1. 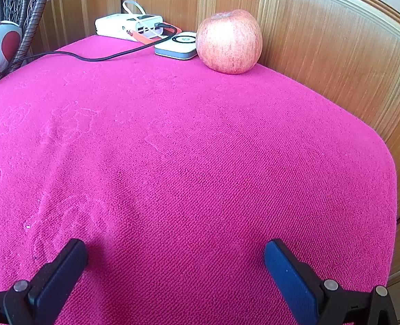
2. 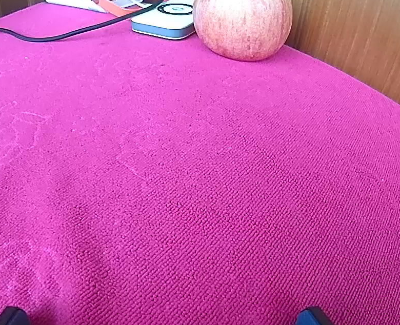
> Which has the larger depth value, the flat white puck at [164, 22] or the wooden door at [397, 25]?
the flat white puck
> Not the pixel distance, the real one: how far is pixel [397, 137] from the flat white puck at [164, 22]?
22.4 cm
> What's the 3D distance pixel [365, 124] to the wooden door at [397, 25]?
10.9 cm
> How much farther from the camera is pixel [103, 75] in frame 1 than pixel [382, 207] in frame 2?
7.8 cm
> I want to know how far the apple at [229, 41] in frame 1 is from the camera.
20.7 cm
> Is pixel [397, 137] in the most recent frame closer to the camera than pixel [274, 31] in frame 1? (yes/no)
yes
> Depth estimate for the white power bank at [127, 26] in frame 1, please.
30.9 cm
